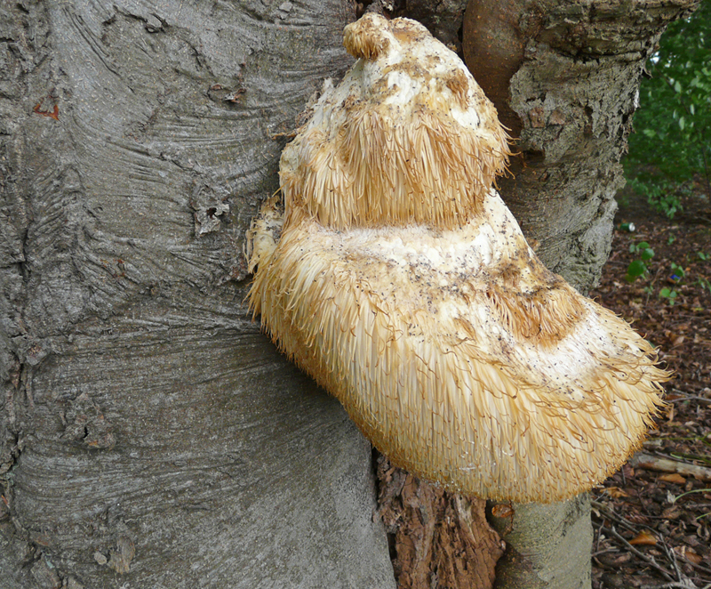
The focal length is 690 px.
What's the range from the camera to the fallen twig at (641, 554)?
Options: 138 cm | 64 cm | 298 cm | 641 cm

138 cm

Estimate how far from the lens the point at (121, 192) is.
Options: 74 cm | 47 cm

74 cm

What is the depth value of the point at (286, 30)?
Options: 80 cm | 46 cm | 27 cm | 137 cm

80 cm

